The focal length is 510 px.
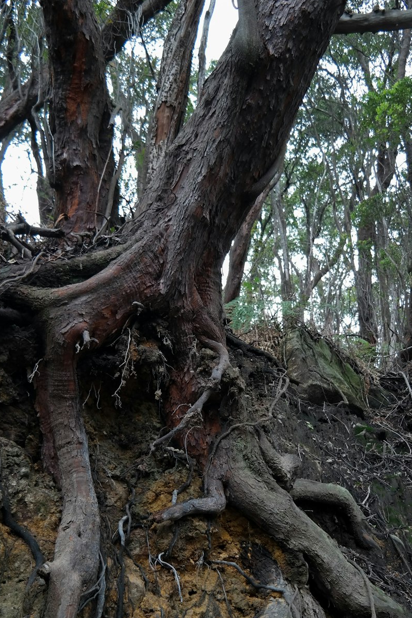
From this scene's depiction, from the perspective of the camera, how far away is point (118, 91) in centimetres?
770

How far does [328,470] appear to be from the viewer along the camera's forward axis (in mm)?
4906

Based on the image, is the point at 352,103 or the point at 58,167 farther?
the point at 352,103

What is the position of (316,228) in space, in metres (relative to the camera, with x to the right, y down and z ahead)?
(3.48, -2.53, 16.00)

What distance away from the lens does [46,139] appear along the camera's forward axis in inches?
322

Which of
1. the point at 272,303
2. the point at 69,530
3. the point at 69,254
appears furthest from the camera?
the point at 272,303

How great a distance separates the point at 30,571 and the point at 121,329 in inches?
61.5

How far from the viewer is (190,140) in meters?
3.77

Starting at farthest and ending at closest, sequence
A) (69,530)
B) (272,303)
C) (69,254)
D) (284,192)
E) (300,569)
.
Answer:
(284,192) > (272,303) > (69,254) > (300,569) > (69,530)

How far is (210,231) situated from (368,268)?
9.72m

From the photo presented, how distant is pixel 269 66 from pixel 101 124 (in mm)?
2769

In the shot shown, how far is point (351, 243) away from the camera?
1231cm

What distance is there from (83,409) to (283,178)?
50.1 feet

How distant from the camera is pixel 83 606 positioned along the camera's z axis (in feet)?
8.47

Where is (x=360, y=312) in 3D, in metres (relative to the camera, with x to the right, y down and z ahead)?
(3.56, 0.09, 11.63)

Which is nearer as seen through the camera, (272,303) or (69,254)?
(69,254)

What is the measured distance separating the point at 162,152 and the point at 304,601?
450cm

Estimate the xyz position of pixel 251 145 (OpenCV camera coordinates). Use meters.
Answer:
(0.32, -1.14, 3.61)

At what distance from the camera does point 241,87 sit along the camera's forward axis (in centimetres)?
349

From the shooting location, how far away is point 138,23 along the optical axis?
25.0 ft

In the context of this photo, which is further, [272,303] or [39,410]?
[272,303]

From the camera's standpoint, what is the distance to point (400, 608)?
3.37 metres

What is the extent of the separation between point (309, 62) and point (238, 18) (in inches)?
24.1
